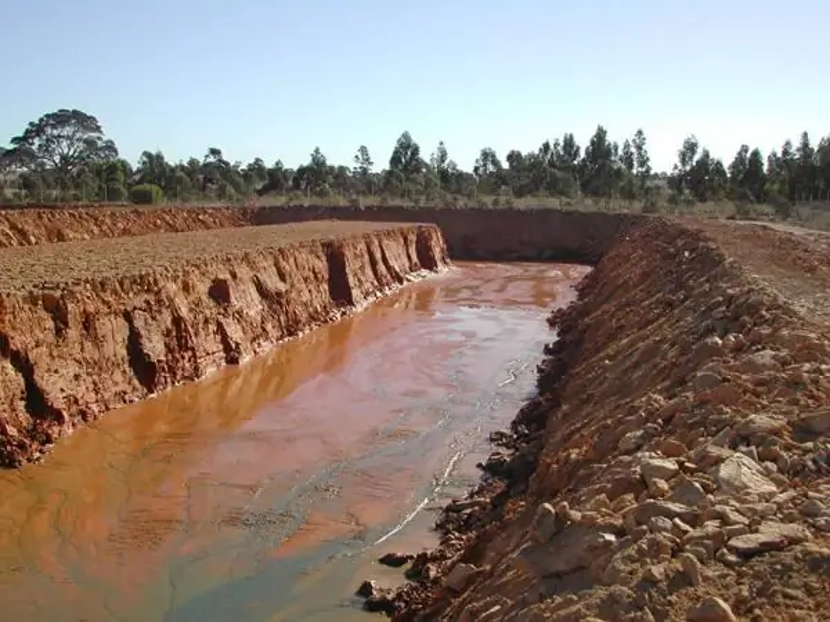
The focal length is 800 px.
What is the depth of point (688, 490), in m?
5.559
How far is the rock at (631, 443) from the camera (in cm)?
750.8
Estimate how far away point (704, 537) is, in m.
5.016
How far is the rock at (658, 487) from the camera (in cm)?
591.0
